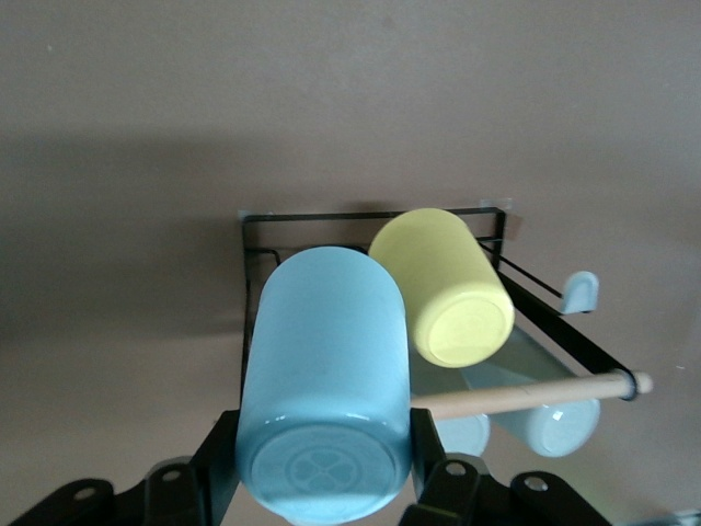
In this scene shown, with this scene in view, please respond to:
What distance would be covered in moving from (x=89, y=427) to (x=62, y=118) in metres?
0.266

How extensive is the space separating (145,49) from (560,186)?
0.358 metres

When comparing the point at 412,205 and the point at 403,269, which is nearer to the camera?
the point at 403,269

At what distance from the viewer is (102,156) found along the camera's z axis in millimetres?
302

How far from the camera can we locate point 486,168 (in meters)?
0.370

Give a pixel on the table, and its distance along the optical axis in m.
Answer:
(131, 166), 0.309 m

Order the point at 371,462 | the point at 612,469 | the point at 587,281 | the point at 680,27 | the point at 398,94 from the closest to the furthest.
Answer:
the point at 371,462 < the point at 587,281 < the point at 398,94 < the point at 680,27 < the point at 612,469

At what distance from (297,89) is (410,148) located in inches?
3.98

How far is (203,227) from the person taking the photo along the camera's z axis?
33.6 cm

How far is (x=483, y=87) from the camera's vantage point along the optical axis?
0.343 metres

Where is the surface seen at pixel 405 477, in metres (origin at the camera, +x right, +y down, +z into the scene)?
(0.016, 0.064, 0.130)

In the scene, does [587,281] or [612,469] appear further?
[612,469]

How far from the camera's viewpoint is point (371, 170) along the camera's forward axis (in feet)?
1.145

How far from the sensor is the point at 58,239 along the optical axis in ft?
1.037

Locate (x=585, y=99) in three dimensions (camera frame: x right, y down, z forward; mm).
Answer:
(202, -147, 366)

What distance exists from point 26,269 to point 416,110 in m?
0.325

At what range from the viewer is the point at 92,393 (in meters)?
0.368

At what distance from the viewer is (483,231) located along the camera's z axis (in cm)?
39.4
